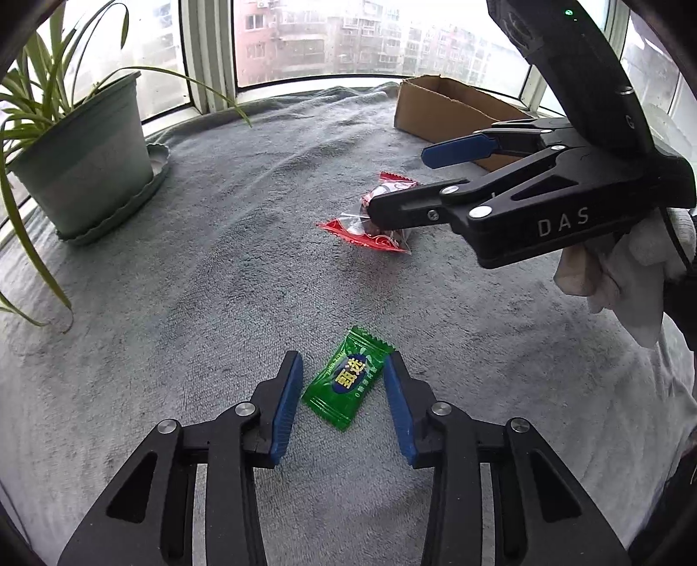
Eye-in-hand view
Estimate, in the real 3D scene, the distance from the point at (410, 139) to the grey blanket at pixel (217, 261).
[A] 24.3 centimeters
[B] 51.4 centimeters
A
Estimate, in the real 3D scene, the distance from the green candy at pixel (348, 378) to the point at (114, 255).
[A] 31.1 centimeters
[B] 19.3 centimeters
B
Estimate, in the real 3D scene, the distance from the point at (533, 97) to the point at (376, 293).
[A] 90.6 centimeters
[B] 43.0 centimeters
A
